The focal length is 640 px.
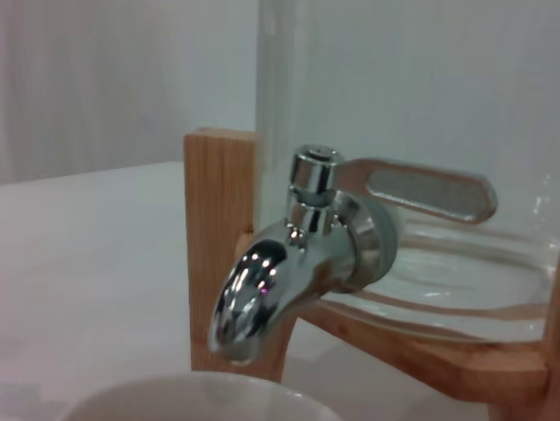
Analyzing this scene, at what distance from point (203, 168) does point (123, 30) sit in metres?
0.549

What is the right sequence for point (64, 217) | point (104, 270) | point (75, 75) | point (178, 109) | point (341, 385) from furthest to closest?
point (75, 75) → point (178, 109) → point (64, 217) → point (104, 270) → point (341, 385)

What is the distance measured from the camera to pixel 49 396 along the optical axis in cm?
35.2

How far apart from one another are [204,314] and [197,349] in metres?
0.020

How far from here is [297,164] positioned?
7.31 inches

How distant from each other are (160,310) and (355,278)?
10.67 inches

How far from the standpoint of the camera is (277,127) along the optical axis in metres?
0.213

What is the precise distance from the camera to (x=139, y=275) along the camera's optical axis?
489 mm

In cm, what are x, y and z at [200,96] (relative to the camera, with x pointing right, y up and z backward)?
(-8.2, 11.9, -67.4)

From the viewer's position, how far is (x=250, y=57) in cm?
60.2

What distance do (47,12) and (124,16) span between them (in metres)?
0.203

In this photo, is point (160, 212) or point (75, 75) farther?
point (75, 75)

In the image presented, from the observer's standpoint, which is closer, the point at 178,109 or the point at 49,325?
the point at 49,325

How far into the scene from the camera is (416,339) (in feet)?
0.705

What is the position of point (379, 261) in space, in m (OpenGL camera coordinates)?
(0.031, -0.016, -0.196)

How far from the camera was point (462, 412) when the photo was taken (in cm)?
35.6

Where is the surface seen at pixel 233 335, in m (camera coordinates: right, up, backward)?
(-0.013, -0.034, -0.173)

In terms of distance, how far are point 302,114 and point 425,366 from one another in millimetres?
93

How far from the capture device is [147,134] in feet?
2.548

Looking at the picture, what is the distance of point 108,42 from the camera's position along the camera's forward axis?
797 millimetres

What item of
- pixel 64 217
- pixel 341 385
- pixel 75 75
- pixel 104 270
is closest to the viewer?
pixel 341 385

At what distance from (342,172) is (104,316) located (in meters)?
0.294

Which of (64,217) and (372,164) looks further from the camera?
(64,217)
